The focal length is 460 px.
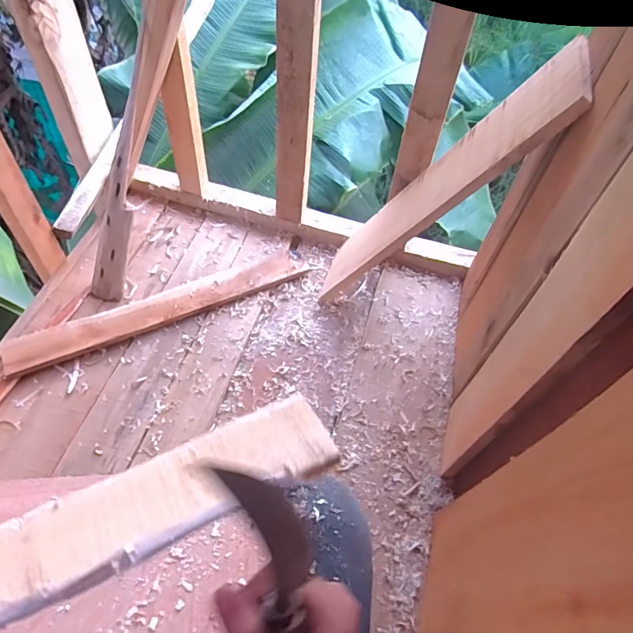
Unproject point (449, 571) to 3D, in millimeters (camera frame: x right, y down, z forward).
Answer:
(146, 281, 506)

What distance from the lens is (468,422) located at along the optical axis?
23.01 inches

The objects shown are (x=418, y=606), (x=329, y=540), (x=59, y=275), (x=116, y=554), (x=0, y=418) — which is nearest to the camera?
(x=116, y=554)

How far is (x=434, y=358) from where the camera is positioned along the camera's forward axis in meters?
0.761

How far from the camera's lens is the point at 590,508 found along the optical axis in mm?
285

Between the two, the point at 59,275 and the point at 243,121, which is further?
the point at 243,121

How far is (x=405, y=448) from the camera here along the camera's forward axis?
66.9cm

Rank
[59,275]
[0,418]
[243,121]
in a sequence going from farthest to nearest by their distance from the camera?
[243,121] → [59,275] → [0,418]

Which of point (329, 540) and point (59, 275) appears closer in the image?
point (329, 540)

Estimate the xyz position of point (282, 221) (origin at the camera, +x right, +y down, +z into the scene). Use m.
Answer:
(-0.065, -0.182, 0.875)

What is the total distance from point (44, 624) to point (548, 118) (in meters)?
0.632

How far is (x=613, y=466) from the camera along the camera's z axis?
27.5 cm

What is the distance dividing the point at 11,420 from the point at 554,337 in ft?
2.332

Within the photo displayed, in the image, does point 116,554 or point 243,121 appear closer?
point 116,554

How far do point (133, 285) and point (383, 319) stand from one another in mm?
444

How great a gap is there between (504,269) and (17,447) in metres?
0.715

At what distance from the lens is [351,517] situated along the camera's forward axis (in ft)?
1.415

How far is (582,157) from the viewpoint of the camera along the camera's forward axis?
17.27 inches

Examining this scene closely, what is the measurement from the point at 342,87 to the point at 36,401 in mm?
1434

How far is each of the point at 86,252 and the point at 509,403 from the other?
0.746 metres

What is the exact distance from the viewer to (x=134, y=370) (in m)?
0.720

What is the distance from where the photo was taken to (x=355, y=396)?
716 millimetres

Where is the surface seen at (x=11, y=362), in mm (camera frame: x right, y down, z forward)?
(-460, 69, 692)
